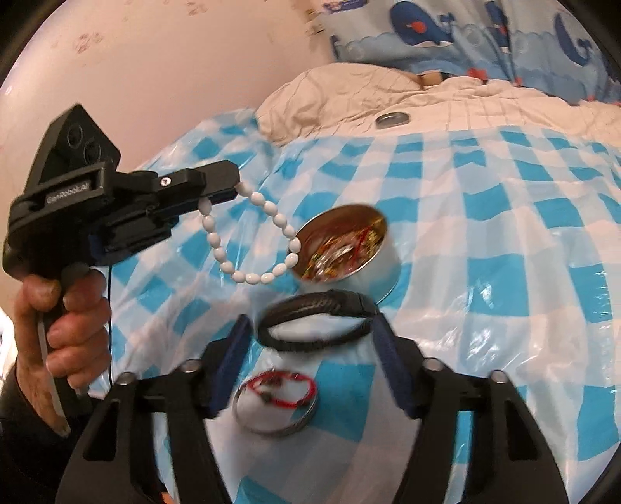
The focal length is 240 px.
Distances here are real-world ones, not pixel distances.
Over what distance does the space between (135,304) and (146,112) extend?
704 millimetres

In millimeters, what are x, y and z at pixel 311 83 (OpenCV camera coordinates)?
(-4, -670, 726)

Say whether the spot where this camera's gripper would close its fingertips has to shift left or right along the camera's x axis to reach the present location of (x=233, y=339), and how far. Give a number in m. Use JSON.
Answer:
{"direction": "left", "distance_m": 0.035}

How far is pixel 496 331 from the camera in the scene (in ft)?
0.418

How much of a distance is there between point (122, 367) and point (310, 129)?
32.04 inches

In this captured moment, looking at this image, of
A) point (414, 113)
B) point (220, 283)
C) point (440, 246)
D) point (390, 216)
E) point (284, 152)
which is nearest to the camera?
point (440, 246)

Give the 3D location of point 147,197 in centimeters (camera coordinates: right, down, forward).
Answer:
(-8.4, -3.2, 9.9)

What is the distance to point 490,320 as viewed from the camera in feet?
0.443

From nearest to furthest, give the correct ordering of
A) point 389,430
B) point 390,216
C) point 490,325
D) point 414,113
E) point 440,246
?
point 389,430 → point 490,325 → point 440,246 → point 390,216 → point 414,113

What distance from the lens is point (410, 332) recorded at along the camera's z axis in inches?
6.30

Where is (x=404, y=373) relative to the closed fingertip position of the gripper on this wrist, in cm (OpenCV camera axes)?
(3.2, 0.4, -5.4)

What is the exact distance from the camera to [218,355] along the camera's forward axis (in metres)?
0.084

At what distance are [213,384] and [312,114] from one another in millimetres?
836

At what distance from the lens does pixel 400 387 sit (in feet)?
0.247

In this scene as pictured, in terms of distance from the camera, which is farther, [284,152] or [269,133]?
[269,133]

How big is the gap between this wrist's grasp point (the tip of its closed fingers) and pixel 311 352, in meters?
0.073

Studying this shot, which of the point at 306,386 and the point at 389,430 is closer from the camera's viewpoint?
the point at 389,430

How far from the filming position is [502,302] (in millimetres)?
137

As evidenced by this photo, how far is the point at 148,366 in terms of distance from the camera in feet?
0.744

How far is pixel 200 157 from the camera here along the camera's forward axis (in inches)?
18.81

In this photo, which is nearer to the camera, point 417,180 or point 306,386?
point 306,386

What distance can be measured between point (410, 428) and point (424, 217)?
0.211 m

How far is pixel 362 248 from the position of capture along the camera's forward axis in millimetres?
224

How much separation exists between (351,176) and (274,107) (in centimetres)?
51.7

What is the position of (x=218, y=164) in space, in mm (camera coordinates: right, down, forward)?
(-51, -53, 117)

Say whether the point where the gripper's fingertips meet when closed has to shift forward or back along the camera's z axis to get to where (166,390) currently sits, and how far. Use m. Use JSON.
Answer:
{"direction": "back", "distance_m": 0.070}

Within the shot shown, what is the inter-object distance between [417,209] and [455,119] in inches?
16.96
